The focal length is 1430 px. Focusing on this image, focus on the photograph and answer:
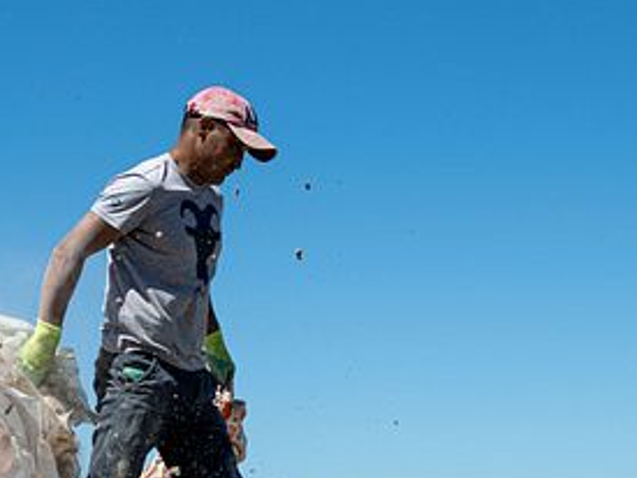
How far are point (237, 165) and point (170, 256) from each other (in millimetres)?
418

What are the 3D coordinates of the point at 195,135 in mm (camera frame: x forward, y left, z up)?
(5110, 440, 367)

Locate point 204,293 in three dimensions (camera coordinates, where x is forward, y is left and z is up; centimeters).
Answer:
(517, 41, -20)

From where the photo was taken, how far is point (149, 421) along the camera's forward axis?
4.87 m

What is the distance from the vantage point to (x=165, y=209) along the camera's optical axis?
5.00 m

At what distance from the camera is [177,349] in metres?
4.98

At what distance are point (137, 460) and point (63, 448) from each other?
40 cm

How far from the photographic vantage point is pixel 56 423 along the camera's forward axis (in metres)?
5.09

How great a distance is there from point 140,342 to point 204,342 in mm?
457

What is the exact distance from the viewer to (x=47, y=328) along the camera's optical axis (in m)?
4.98

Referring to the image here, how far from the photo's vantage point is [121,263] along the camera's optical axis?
16.6 feet

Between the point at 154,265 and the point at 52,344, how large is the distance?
1.50ft

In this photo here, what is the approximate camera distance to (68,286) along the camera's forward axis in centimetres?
492

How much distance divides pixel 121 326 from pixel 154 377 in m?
0.23

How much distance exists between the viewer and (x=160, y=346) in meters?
4.94

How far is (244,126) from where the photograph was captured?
16.8ft

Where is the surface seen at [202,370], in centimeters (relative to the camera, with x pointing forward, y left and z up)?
(510, 41, -47)
